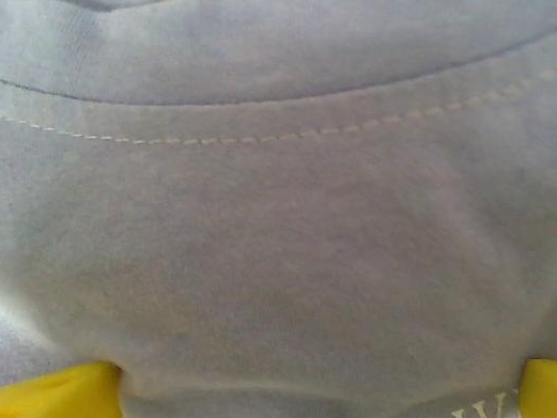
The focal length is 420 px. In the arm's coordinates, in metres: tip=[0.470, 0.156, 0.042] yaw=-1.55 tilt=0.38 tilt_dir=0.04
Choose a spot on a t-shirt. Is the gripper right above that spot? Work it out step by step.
T-shirt: at (315, 196)
Spot straight below the gripper: (324, 381)
Gap right in the image ≈ -0.002 m
Gap up in the image ≈ 0.041 m
Image right, in the arm's axes = (cos(yaw), sin(yaw)) = (cos(-1.55), sin(-1.55)) = (0.021, -1.000)
Image up, in the arm's axes = (-sin(yaw), cos(yaw)) = (1.000, 0.021)
Move = gap right × image right + gap up × image up = -0.002 × (0.021, -1.000) + 0.041 × (1.000, 0.021) = (0.041, 0.003) m
Target = tip + move = (0.470, 0.156) + (0.041, 0.003) = (0.511, 0.159) m
Length of the move = √(0.041² + 0.003²) = 0.041 m
Lined up (within 0.02 m)? 0.041 ≥ 0.02, so no
